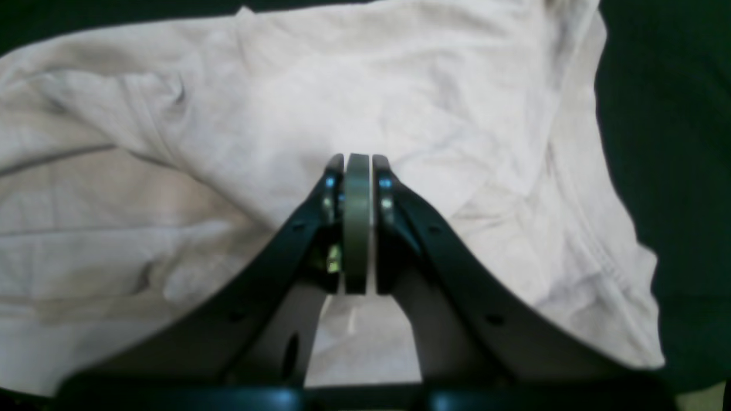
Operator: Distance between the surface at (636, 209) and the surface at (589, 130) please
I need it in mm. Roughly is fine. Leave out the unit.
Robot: 54
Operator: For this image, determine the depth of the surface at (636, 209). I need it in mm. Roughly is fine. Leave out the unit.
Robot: 187
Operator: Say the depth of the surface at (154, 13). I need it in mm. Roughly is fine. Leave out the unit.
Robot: 190
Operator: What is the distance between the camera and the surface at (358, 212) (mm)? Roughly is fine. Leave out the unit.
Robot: 91
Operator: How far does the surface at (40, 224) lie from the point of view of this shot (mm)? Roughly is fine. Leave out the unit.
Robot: 184
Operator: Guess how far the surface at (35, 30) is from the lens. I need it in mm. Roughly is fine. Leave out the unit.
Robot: 188
